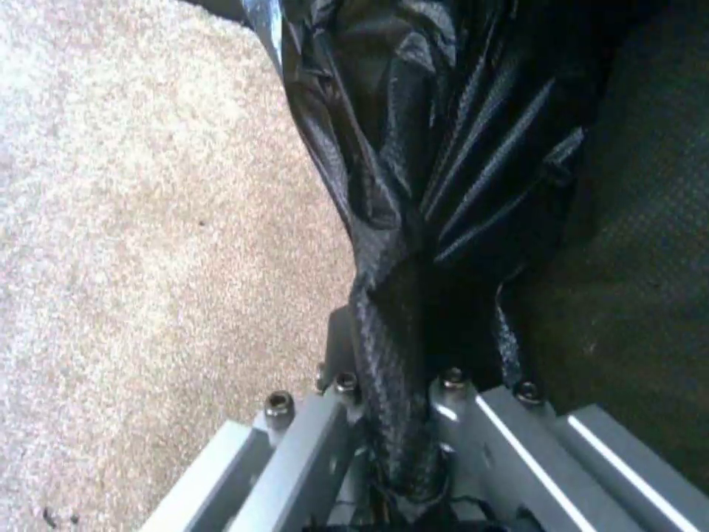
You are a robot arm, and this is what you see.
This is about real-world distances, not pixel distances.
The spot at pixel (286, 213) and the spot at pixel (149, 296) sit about 141 millimetres from each other.
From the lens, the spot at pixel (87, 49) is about 381 millimetres away.
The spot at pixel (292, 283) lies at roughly 358 millimetres from the camera.
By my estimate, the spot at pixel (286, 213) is 378 millimetres from the camera.
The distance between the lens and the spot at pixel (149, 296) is 325 millimetres.
